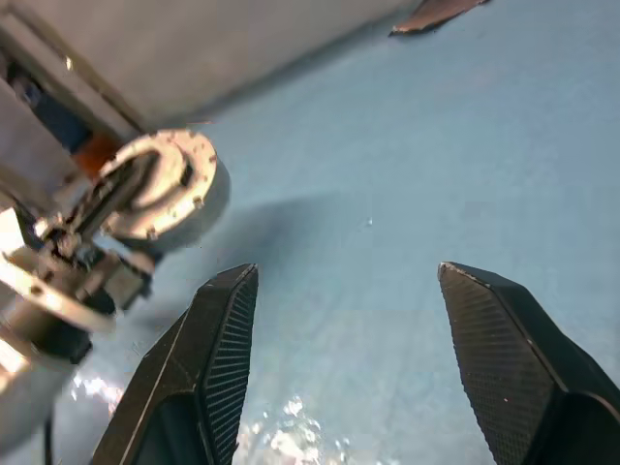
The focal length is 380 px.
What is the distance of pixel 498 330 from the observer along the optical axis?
0.241 ft

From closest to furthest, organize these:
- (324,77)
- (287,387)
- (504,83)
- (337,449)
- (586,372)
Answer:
(586,372) → (337,449) → (287,387) → (504,83) → (324,77)

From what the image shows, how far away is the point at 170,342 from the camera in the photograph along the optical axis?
0.07m

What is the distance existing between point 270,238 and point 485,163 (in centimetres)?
16.3

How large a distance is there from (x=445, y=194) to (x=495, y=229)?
0.04 m

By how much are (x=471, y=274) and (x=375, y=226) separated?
0.534 ft

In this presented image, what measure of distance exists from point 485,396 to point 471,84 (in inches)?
11.36

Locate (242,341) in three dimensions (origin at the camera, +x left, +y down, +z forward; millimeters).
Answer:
(13, 23, 81)

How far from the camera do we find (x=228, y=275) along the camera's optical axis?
90mm

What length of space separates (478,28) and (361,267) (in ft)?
0.91

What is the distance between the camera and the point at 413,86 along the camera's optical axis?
0.35 metres

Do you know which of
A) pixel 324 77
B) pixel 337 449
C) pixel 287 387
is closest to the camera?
pixel 337 449

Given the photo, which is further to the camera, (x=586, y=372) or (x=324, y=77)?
(x=324, y=77)

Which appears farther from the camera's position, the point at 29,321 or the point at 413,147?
the point at 413,147

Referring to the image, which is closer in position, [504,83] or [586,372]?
[586,372]

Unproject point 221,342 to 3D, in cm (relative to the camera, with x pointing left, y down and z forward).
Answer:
(1.5, 2.0, 6.9)

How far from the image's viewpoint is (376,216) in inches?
10.03

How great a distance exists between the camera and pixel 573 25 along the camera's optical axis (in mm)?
285

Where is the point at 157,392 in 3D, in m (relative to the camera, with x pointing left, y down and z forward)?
(0.023, 0.026, 0.060)

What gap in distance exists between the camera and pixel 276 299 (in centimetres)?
25.1

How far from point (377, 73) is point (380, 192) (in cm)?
19.8

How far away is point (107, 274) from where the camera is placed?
8.53 inches

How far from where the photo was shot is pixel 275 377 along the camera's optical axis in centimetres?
21.1
